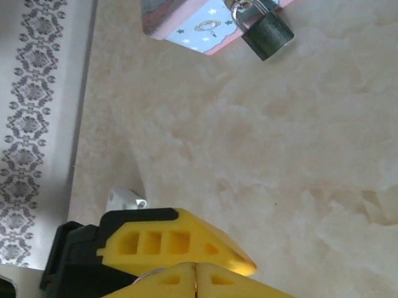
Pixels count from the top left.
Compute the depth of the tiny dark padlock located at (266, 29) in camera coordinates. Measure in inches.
10.3 in.
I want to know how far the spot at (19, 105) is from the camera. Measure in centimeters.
58.2 cm.
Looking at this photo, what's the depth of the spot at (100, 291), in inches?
5.9 in.
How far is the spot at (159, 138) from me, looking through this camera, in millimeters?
397 mm.
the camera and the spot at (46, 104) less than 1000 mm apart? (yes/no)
Yes.
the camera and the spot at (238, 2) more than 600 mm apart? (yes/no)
No.
